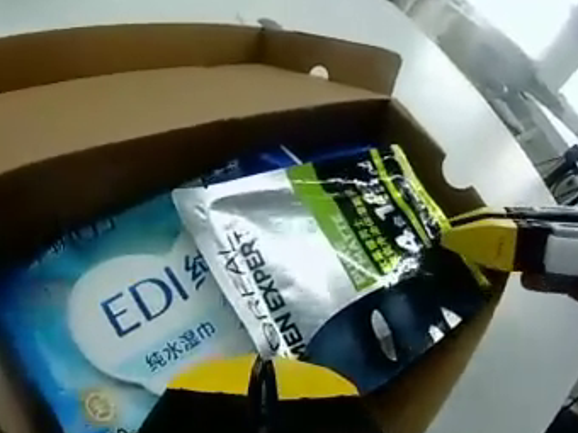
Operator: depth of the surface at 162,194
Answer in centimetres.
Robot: 16.1 cm
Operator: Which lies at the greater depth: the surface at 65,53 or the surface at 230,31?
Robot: the surface at 230,31
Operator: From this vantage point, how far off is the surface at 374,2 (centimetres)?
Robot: 88.1 cm
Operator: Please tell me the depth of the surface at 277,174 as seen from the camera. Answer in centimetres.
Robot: 18.2 cm
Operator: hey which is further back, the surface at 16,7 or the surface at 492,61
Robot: the surface at 492,61
